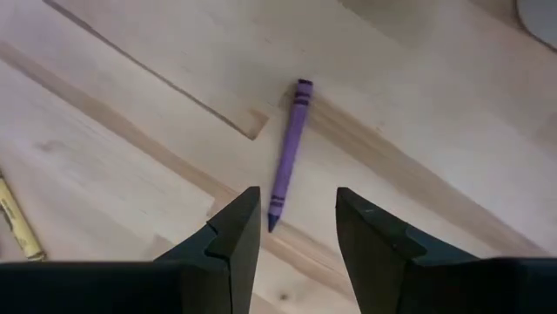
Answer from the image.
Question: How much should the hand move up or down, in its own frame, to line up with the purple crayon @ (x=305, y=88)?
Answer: 3.6 centimeters up.

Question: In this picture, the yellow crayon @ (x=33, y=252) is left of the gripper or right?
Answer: Left.

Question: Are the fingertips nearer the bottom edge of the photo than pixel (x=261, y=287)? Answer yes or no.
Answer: No.

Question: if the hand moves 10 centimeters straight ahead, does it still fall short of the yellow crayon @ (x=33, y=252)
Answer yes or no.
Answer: No.

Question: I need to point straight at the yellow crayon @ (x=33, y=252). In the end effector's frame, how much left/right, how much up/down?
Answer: 17.9 centimeters left, 7.5 centimeters down.

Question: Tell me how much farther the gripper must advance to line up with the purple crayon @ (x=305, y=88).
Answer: About 6.3 centimeters.

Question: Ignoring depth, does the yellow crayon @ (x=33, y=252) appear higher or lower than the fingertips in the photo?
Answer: Lower.

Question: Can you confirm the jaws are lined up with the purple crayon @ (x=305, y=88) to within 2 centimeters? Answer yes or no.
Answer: No.

